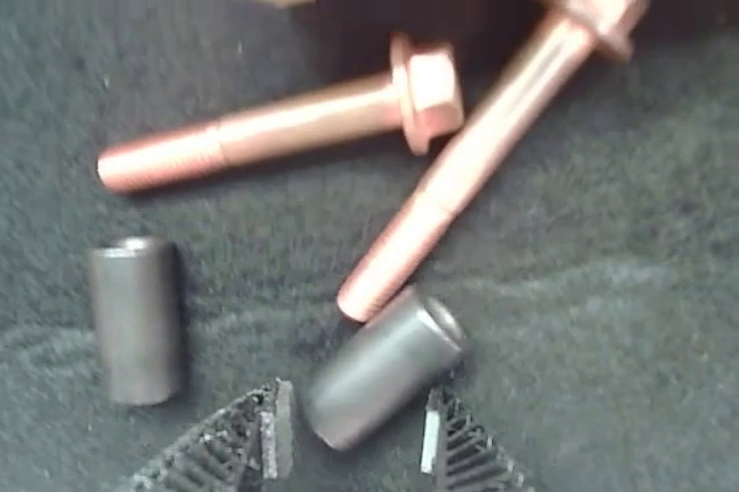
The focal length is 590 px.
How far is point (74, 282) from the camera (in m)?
0.147
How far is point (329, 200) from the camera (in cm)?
12.8
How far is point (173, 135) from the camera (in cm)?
12.4
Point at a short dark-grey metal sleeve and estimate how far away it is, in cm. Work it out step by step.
Location: (384, 368)
Edges: (316, 433), (449, 310)
Size in pixels = √((449 − 316)² + (433 − 310)²) = 181 px
Actual size ≈ 3.9 cm
Depth = focal length × actual size ÷ size in pixels = 590 × 3.9 ÷ 181 = 12.7 cm
